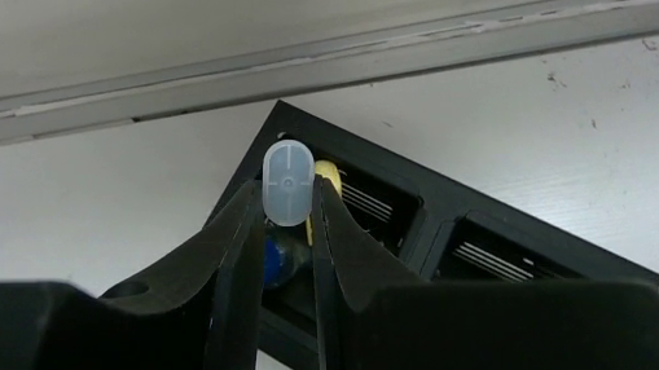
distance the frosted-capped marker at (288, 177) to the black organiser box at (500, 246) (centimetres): 14
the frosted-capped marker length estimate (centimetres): 2
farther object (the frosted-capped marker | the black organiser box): black organiser box
